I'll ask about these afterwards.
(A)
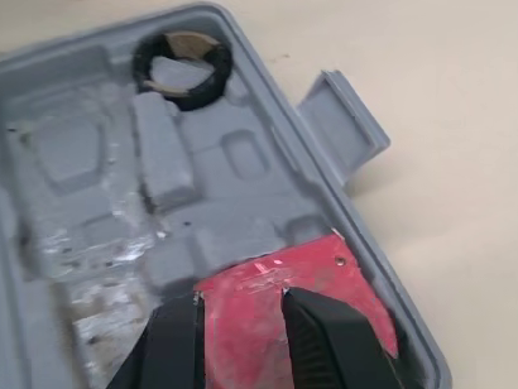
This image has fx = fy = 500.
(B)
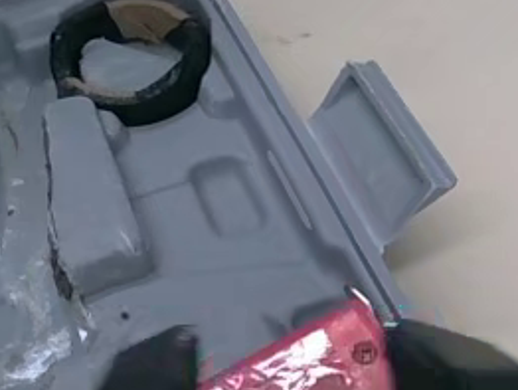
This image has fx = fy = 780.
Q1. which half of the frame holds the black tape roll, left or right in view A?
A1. left

